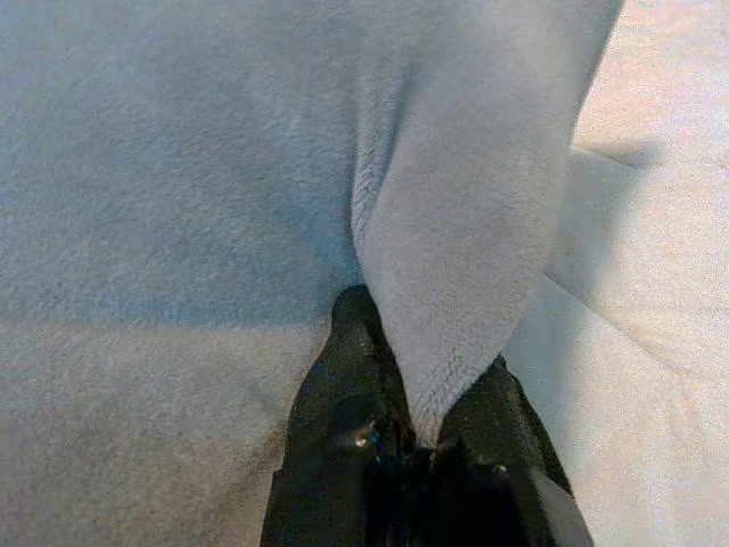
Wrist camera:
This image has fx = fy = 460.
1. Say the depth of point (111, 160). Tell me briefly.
It's 0.084 m away.
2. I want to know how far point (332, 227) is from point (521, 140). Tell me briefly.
Close to 0.038 m.
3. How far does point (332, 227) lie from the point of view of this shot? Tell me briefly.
The camera is 0.092 m from point (332, 227).
